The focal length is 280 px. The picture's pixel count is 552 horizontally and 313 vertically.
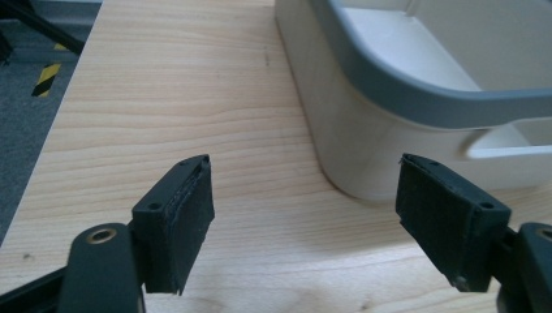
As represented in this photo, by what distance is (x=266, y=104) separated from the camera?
216 mm

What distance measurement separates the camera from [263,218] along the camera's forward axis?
6.25 inches

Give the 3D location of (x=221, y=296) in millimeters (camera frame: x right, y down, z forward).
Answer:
(-26, 66, 132)

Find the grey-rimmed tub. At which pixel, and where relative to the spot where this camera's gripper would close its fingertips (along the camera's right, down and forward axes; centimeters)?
(417,98), offset (4.0, -2.8, -1.5)

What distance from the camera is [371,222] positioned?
16.5 centimetres

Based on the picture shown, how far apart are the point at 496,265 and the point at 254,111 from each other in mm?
169

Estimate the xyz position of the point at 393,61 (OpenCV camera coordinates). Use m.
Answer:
(0.114, -0.092, 0.274)

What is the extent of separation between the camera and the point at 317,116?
7.08 inches

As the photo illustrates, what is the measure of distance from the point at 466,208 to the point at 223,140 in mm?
148

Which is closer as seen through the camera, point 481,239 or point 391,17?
point 481,239

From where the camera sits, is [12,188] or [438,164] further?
[12,188]

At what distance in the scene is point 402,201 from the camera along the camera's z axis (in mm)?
97

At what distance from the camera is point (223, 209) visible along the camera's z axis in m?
0.160

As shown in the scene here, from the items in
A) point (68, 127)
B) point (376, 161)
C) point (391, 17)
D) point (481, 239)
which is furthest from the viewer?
point (391, 17)

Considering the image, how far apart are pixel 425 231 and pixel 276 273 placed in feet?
0.264

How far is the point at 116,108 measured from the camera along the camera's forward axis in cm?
19.5

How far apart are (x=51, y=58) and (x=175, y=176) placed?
4.773 feet

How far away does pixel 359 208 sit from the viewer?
0.559 feet
